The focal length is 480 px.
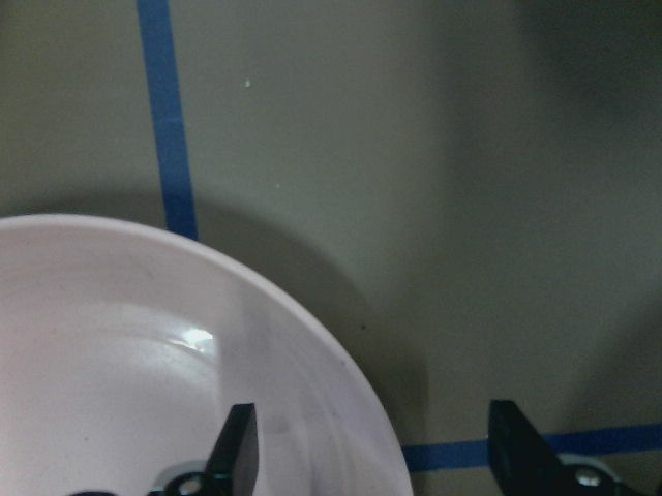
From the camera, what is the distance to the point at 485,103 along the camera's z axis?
150mm

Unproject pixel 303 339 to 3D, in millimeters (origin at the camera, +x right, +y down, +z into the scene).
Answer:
(-10, 30, 157)

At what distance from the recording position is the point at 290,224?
156 millimetres

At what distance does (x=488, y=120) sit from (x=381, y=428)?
0.338 ft

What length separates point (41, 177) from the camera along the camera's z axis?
155 mm

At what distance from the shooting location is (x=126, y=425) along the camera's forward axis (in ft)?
0.545

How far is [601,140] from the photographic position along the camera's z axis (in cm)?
15.0

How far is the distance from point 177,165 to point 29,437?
11.0cm

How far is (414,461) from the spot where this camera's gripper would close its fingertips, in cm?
2.3

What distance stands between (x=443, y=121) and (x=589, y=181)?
5.1 centimetres

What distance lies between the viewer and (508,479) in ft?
0.437

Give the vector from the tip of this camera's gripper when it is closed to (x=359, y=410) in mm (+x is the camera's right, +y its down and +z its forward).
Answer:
(-4, -5, -5)

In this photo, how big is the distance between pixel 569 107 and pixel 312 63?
8.1cm

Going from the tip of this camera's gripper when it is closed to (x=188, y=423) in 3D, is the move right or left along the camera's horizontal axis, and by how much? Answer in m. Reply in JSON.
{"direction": "left", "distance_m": 0.063}

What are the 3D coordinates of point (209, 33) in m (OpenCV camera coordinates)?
(-0.039, -0.067, 0.149)

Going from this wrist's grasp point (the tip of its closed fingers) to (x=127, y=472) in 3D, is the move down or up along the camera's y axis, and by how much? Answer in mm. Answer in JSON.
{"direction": "down", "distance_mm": 21}

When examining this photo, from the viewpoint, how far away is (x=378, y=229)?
0.155 meters

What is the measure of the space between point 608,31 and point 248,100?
11.3cm

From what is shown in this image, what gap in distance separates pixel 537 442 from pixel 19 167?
175 millimetres

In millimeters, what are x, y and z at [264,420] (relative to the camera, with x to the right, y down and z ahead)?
(-24, 59, 164)

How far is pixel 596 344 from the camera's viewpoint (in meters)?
0.160

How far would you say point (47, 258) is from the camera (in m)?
0.153
